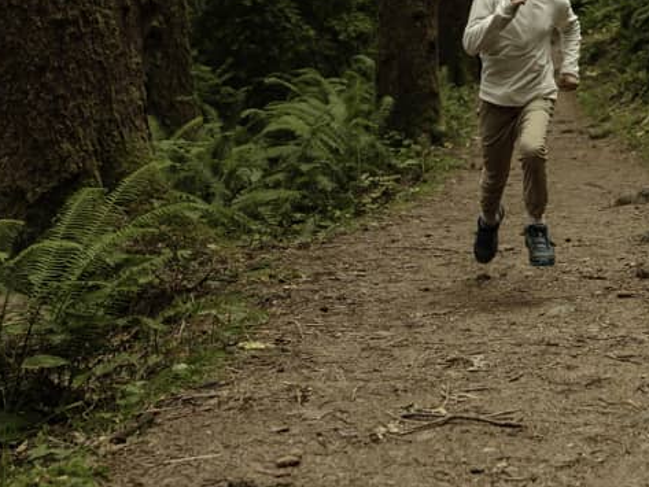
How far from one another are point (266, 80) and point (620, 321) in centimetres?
712

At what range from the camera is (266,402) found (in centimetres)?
452

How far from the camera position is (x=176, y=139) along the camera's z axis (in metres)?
8.30

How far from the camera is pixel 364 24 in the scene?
49.4 feet

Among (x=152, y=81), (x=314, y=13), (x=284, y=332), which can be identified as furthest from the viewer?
(x=314, y=13)

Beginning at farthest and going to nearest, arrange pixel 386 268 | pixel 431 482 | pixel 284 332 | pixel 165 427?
pixel 386 268 > pixel 284 332 > pixel 165 427 > pixel 431 482

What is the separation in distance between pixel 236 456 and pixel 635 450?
1.51 metres

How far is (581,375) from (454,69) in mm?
11600

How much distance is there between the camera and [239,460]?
3927 mm

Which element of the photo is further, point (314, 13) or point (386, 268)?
point (314, 13)

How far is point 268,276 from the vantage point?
260 inches

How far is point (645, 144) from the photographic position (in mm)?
11018

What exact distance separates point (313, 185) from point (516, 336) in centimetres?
397

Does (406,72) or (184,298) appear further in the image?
(406,72)

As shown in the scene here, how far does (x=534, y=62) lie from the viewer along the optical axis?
20.0 feet

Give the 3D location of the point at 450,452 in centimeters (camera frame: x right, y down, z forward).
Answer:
(49, 79, 386)

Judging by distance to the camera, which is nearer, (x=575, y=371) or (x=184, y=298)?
(x=575, y=371)

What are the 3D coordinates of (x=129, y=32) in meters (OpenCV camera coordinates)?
(-1.15, -1.29, 6.23)

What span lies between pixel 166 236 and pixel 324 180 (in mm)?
2663

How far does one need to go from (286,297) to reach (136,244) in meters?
0.92

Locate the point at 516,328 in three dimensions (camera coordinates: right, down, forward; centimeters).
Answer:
(104, 46, 538)

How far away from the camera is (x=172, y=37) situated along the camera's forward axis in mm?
10370

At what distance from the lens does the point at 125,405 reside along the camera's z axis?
4.51m
